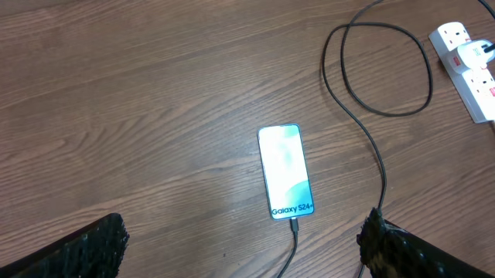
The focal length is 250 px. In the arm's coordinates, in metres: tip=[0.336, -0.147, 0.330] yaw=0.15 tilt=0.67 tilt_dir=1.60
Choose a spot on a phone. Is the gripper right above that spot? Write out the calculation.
Phone: at (289, 194)
Going straight down, the gripper lands at: (227, 200)
Gap right in the picture ≈ 0.105 m
Gap up in the picture ≈ 0.011 m
Picture right, in the arm's axes = (cos(yaw), sin(yaw)) = (cos(0.15), sin(0.15)) = (0.989, 0.149)
Picture up, in the arm's axes = (-sin(yaw), cos(yaw)) = (-0.149, 0.989)
Move = gap right * picture right + gap up * picture up = 0.105 * (0.989, 0.149) + 0.011 * (-0.149, 0.989) = (0.102, 0.027) m
New position = tip + move = (0.336, -0.147) + (0.102, 0.027) = (0.438, -0.120) m
Length of the move = sqrt(0.102^2 + 0.027^2) = 0.106 m
Lined up (within 0.02 m)? 0.106 >= 0.02, so no
